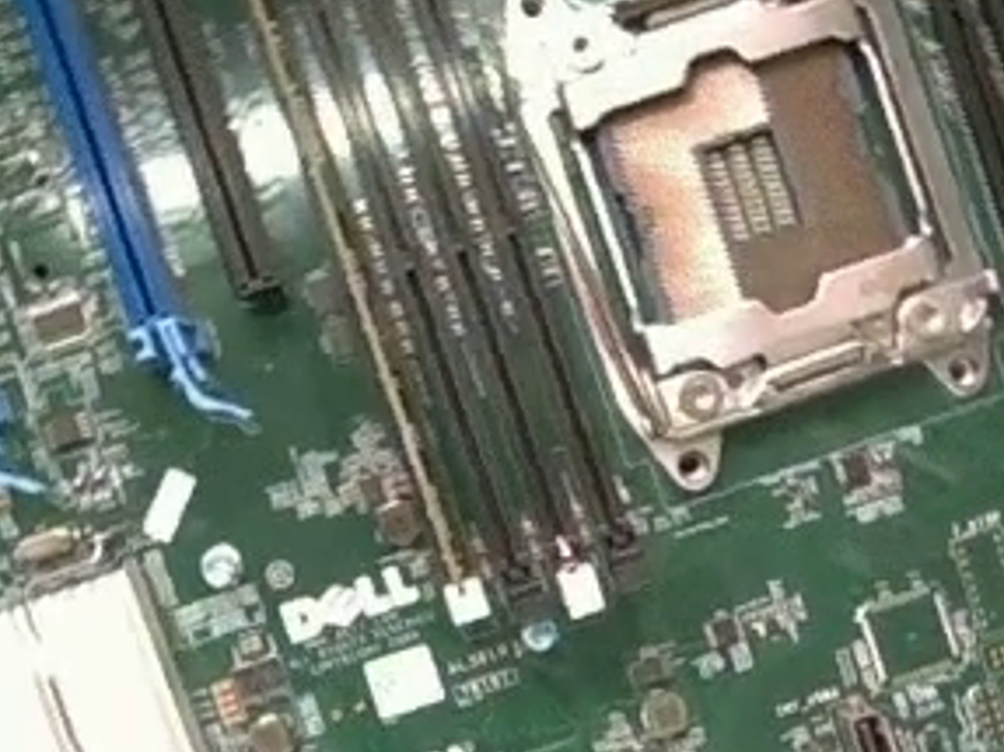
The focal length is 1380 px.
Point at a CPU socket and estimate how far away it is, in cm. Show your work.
Location: (743, 155)
Edges: (564, 253), (931, 125)
Span in the image = √((931 − 564)² + (253 − 125)²) = 389 px
True span ≈ 7.6 cm
Distance = focal length × true span / span in the image = 1380 × 7.6 / 389 = 27.0 cm
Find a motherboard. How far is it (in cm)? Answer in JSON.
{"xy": [470, 222], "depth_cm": 26.4}
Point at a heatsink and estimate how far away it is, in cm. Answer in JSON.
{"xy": [57, 697], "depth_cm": 26.1}
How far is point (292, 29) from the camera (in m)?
0.264
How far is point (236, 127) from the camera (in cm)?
26.6
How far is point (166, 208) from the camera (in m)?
0.266
